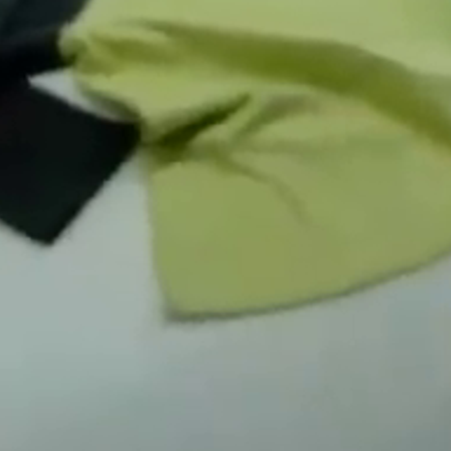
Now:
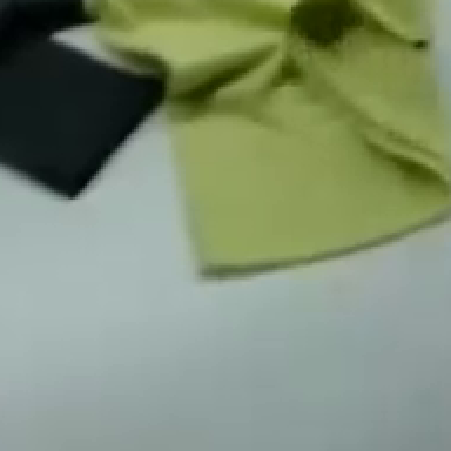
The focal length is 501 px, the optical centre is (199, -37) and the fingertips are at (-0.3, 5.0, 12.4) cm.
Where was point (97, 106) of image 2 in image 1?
[73, 153]
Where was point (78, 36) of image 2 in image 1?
[55, 80]
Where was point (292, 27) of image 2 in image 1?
[269, 71]
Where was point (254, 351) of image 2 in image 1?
[227, 393]
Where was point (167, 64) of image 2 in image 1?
[143, 110]
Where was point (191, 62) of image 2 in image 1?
[167, 108]
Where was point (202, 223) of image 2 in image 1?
[175, 270]
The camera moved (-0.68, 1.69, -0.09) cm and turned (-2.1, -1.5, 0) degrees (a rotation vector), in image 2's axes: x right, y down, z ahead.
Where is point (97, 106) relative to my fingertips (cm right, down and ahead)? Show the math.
Match in image 1: (73, 153)
Lens distortion: too large to triangulate
Depth by eye ~ 25.7 cm
Right of the camera ~ -5.5 cm
Down from the camera ~ 7.7 cm
Offset = (right, down, depth) - fingertips = (-5.5, 7.7, 25.7) - (-0.3, 5.0, 12.4) = (-5.2, 2.7, 13.3) cm
Between the fingers? no
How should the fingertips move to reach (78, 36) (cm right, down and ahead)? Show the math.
Match in image 1: (55, 80)
Lens distortion: too large to triangulate
Depth by eye ~ 30.8 cm
Right of the camera ~ -7.6 cm
Down from the camera ~ 4.6 cm
Offset = (right, down, depth) - fingertips = (-7.6, 4.6, 30.8) - (-0.3, 5.0, 12.4) = (-7.3, -0.4, 18.4) cm
Between the fingers? no
